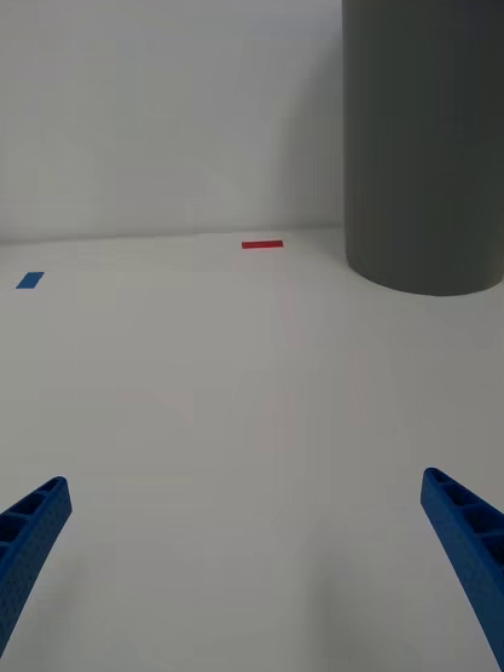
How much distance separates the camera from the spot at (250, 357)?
around 35.9 centimetres

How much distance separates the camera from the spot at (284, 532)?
around 23.5 centimetres

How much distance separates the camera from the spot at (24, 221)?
around 55.0 centimetres

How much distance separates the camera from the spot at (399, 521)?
around 23.8 centimetres

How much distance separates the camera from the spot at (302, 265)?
around 48.6 centimetres

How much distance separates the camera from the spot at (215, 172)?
around 52.8 centimetres

